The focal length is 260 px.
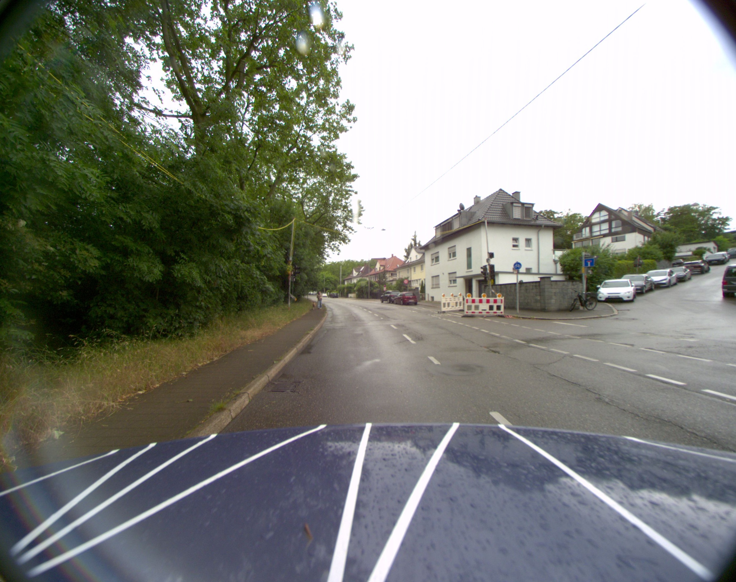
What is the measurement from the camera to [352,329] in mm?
11627

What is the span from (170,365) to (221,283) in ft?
9.19

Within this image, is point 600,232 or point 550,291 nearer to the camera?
point 550,291

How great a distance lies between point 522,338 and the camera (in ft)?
28.3

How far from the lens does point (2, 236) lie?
3144mm

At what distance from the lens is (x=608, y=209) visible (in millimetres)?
50074

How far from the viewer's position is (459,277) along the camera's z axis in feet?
85.0

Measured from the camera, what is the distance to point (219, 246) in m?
5.68

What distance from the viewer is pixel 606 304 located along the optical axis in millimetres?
16792

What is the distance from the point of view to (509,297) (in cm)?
1720

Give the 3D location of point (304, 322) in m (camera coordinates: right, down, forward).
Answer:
(-3.37, 1.47, 13.48)

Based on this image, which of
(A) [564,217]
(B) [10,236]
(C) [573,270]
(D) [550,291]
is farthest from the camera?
(A) [564,217]

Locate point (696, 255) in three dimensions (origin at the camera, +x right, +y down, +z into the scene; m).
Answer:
(57.64, -6.72, 45.56)

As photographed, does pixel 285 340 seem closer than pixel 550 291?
Yes

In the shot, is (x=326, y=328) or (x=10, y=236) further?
(x=326, y=328)

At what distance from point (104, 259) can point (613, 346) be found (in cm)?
1188

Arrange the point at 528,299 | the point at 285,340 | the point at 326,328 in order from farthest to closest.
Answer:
the point at 528,299
the point at 326,328
the point at 285,340

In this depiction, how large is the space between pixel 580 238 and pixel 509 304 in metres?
52.5

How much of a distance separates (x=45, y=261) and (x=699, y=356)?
12.1 m

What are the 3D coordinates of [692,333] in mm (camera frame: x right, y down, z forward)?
(10340, 1268, 8266)

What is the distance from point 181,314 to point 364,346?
16.9 ft

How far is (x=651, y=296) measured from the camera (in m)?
19.2

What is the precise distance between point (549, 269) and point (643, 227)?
4473 centimetres
